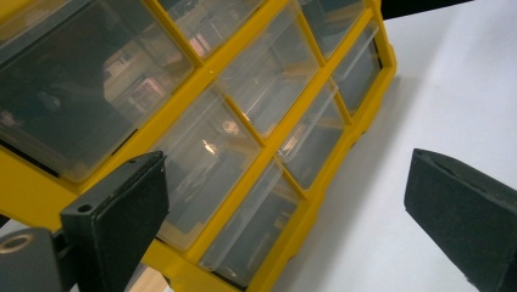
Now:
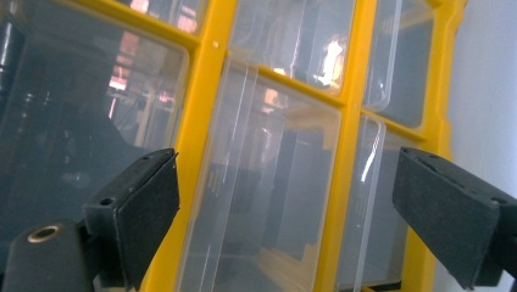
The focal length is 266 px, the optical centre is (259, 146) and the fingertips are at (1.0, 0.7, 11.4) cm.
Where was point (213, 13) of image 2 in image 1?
[219, 56]
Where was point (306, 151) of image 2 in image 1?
[229, 163]
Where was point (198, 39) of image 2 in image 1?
[203, 63]
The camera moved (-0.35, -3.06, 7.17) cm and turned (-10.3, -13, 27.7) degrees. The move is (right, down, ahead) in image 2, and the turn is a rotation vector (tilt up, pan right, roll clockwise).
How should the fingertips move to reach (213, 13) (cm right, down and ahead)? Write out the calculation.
Same point in image 1: (219, 56)
Lens distortion: small, but the shift is too small to rely on once the turn is undone
Estimated depth ≈ 12.4 cm
Right of the camera = (x - centre x) × depth / focal length = (213 - 259) × 12.4 / 266 = -2.1 cm
Down from the camera = (y - centre y) × depth / focal length = (13 - 146) × 12.4 / 266 = -6.2 cm
Offset = (right, down, depth) - fingertips = (-2.1, -6.2, 12.4) - (1.0, 0.7, 11.4) = (-3.1, -6.9, 1.0) cm
Between the fingers? no
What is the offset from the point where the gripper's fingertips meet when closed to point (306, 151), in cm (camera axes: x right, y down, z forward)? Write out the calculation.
Same point in image 1: (229, 163)
Lens distortion: small
With the camera's turn undone = (229, 163) rotated by (10.3, 13, -27.7) degrees = (287, 114)
Parallax in y = 114 - 151 = -37 px
Pixels from centre = 114 - 146 = -32 px
Depth = (focal length × move down - pixels from centre × move ahead) / parallax = (266 × (-3.06) - (-32) × 7.17) / (-37) = (-813.96 - (-229.44)) / (-37) = -584.52 / (-37) = 15.8 cm
Right of the camera = (x - centre x) × depth / focal length = (306 - 259) × 15.8 / 266 = 2.8 cm
Down from the camera = (y - centre y) × depth / focal length = (151 - 146) × 15.8 / 266 = 0.3 cm
Offset = (right, down, depth) - fingertips = (2.8, 0.3, 15.8) - (1.0, 0.7, 11.4) = (1.8, -0.4, 4.4) cm
Between the fingers? no
